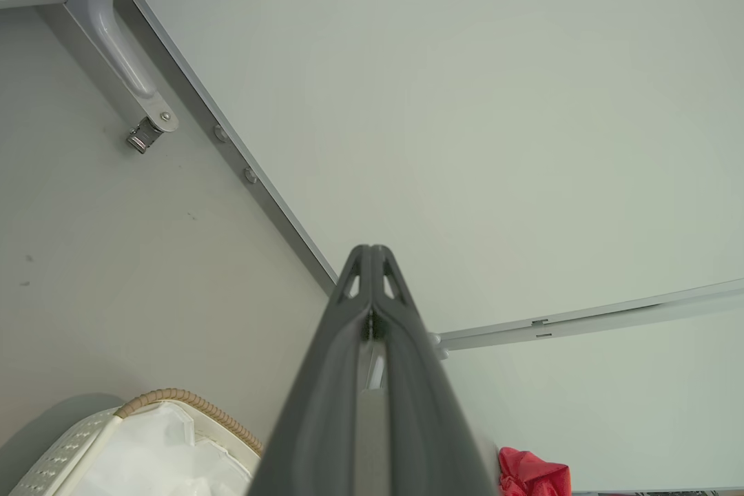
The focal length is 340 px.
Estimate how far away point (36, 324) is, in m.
0.340
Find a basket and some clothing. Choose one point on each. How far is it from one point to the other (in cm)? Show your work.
Basket: at (127, 448), depth ≈ 31.7 cm
Clothing: at (532, 474), depth ≈ 55.1 cm
Offset in the image plane ≈ 54.8 cm
Depth offset = 55.1 - 31.7 = 23.4 cm
Straight-line distance = √(offset in the image plane² + depth offset²) = √(54.8² + 23.4²) = 59.6 cm
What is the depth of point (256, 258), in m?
0.643
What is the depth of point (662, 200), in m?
0.556
